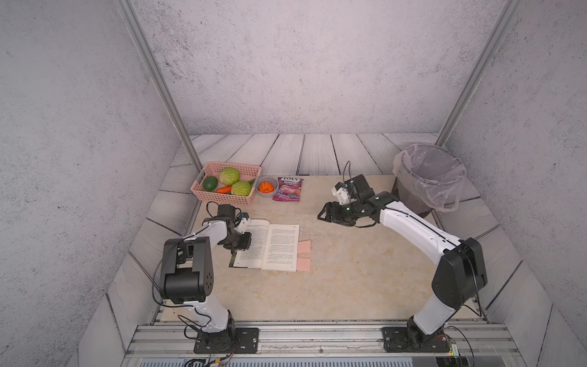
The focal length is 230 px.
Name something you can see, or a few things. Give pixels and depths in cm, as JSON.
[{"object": "orange carrot", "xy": [226, 189], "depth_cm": 113.1}, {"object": "dark green avocado", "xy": [210, 182], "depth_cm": 115.8}, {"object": "small bowl with orange food", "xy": [266, 186], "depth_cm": 110.2}, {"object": "purple snack packet", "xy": [288, 189], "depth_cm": 114.8}, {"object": "silver aluminium frame rail", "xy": [278, 339], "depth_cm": 75.9}]
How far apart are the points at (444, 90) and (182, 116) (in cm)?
110.1
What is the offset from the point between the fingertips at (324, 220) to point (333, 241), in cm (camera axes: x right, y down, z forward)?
5.3, 10.8, 14.6
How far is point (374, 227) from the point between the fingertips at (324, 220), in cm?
20.1
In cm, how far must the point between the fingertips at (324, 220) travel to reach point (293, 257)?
21.2
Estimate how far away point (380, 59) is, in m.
0.843
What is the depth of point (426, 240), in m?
0.503
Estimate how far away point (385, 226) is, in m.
0.600
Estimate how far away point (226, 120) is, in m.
1.028
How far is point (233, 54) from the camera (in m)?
0.830
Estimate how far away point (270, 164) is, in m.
1.214
